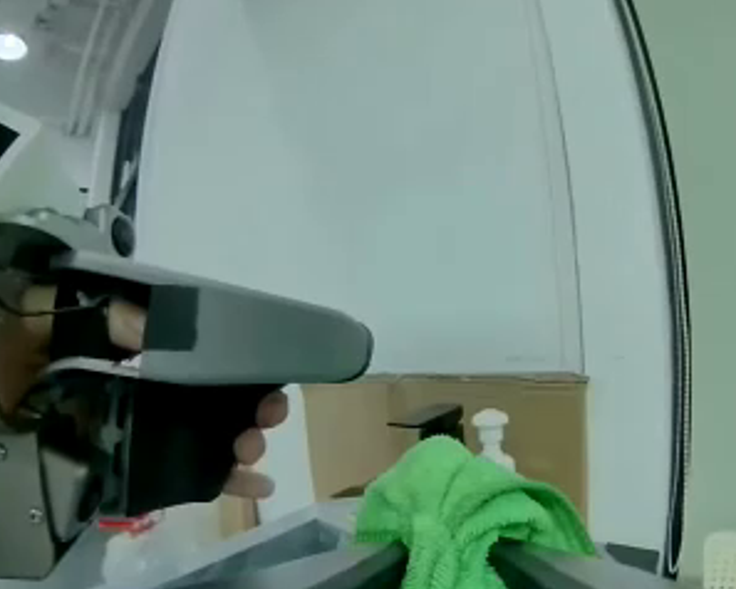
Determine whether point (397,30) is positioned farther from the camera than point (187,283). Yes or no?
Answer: yes
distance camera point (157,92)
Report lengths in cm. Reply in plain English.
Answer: From where the picture was taken, point (157,92) is about 231.0 centimetres away.
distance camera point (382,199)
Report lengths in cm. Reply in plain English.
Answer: Point (382,199) sits 68.9 centimetres from the camera.
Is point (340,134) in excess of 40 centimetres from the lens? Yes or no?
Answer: yes
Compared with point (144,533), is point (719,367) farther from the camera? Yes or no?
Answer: no
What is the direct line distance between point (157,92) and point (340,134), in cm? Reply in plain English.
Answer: The distance of point (157,92) from point (340,134) is about 225.1 centimetres.
